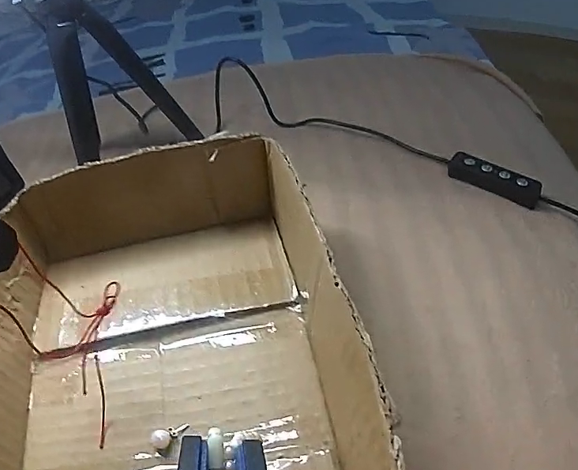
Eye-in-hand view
farther of point 538,212 and the pearl earring at 161,438 = point 538,212
Euclidean distance the pearl earring at 161,438 to point 508,227 = 9.9 in
distance from camera to point 508,227 = 11.9 in
point 307,185 camera depth = 13.7 in
